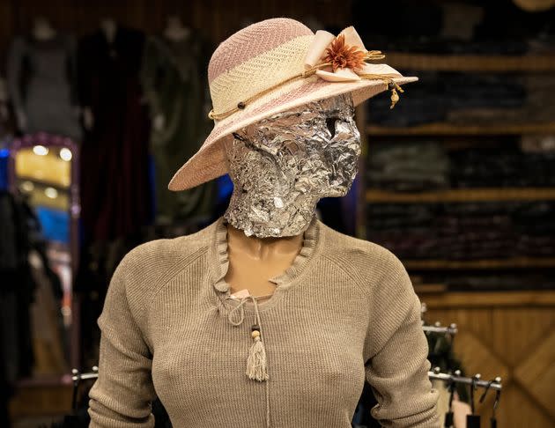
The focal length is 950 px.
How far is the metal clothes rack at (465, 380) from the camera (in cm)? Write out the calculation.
Opposite edges: (428, 373), (502, 384)
Actual size: about 17.0 cm
Apparent size = sqrt((502 - 428)^2 + (384 - 373)^2) = 75 px
Depth = focal length * actual size / apparent size = 950 * 17.0 / 75 = 215.3 cm
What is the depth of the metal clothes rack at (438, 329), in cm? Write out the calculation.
Opposite edges: (422, 327), (457, 329)
Actual size: about 8.8 cm
Apparent size = sqrt((457 - 422)^2 + (329 - 327)^2) = 35 px
Depth = focal length * actual size / apparent size = 950 * 8.8 / 35 = 238.9 cm
